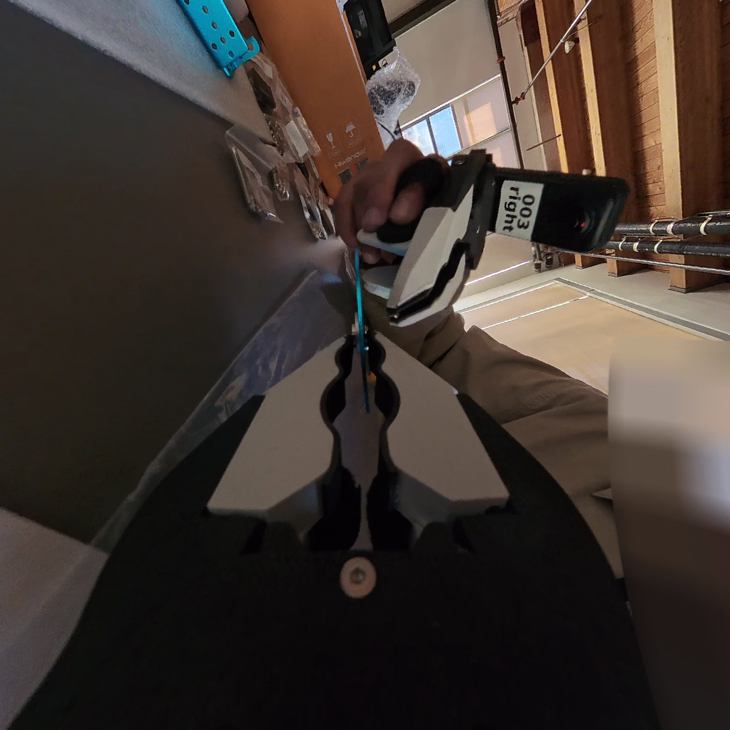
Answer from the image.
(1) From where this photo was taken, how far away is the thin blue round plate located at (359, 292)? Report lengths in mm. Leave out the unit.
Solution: 148
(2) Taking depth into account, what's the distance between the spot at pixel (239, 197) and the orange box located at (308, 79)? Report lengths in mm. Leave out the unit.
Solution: 254
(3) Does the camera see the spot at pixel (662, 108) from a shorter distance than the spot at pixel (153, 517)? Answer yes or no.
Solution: No.
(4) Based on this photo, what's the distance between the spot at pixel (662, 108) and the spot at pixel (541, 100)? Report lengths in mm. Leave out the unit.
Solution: 2698
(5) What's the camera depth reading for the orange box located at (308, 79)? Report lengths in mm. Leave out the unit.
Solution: 339
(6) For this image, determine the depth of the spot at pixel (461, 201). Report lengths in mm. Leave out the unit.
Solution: 171
